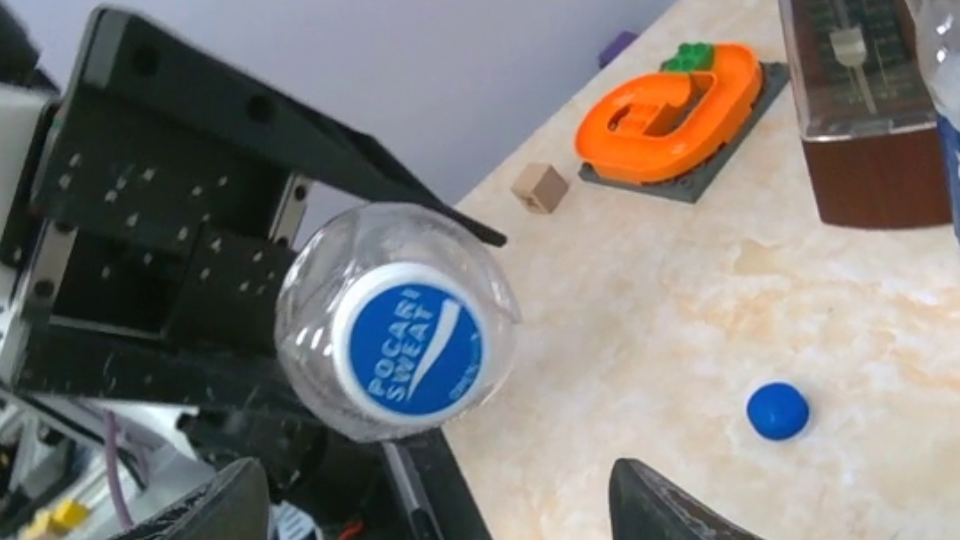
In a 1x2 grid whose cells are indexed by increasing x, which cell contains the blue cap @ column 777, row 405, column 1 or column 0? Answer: Column 1.
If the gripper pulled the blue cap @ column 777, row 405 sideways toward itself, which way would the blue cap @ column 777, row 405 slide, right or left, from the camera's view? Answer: Left.
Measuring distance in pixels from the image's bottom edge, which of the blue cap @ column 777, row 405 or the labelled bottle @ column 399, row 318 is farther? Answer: The labelled bottle.
